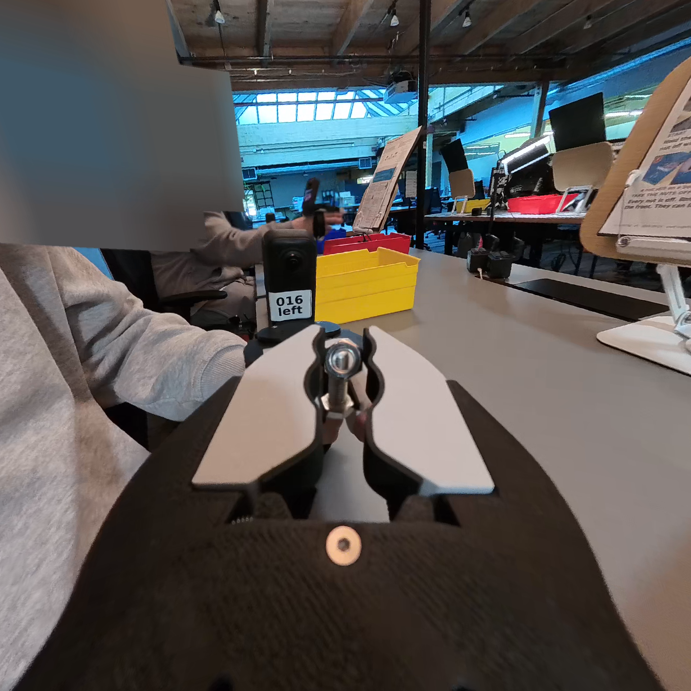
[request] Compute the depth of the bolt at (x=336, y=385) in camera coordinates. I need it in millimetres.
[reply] 141 millimetres
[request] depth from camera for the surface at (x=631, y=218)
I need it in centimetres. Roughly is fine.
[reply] 35 centimetres
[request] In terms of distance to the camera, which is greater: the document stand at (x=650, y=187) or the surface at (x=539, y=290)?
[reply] the surface at (x=539, y=290)
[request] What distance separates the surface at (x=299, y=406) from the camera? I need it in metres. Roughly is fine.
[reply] 0.08 metres
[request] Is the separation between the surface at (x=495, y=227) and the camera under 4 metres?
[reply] yep
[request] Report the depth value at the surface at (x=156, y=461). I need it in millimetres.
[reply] 68 millimetres
